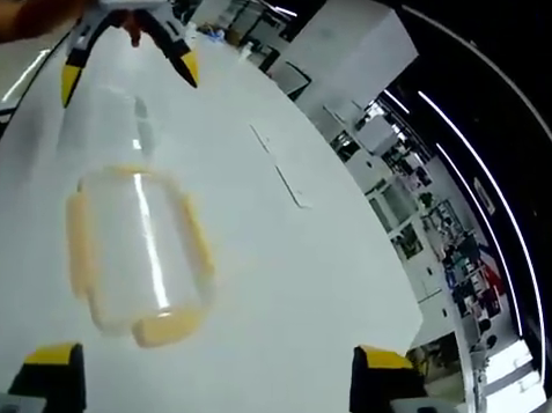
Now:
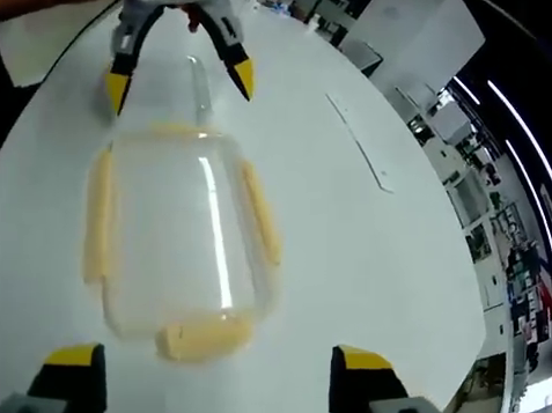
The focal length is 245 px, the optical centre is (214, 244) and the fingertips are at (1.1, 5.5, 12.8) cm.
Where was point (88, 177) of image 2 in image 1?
[65, 210]
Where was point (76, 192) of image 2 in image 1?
[57, 223]
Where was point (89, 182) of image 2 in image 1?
[66, 214]
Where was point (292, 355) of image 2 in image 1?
[236, 337]
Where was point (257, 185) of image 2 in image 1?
[192, 209]
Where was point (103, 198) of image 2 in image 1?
[82, 227]
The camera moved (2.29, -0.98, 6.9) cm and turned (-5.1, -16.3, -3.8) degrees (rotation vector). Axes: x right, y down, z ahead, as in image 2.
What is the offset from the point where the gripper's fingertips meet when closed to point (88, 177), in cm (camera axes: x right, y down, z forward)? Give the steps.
Match in image 1: (65, 210)
Lens distortion: too large to triangulate
Estimated depth ≈ 20.3 cm
Right of the camera ≈ -11.9 cm
Down from the camera ≈ -6.3 cm
From the fingertips = (right, down, depth) - fingertips = (-11.9, -6.3, 20.3) - (1.1, 5.5, 12.8) = (-13.0, -11.8, 7.5) cm
Between the fingers? no
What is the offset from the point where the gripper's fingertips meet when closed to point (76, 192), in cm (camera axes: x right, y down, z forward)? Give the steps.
Match in image 1: (57, 223)
Lens distortion: too large to triangulate
Estimated depth ≈ 19.4 cm
Right of the camera ≈ -12.6 cm
Down from the camera ≈ -4.7 cm
From the fingertips = (right, down, depth) - fingertips = (-12.6, -4.7, 19.4) - (1.1, 5.5, 12.8) = (-13.7, -10.2, 6.6) cm
Between the fingers? no
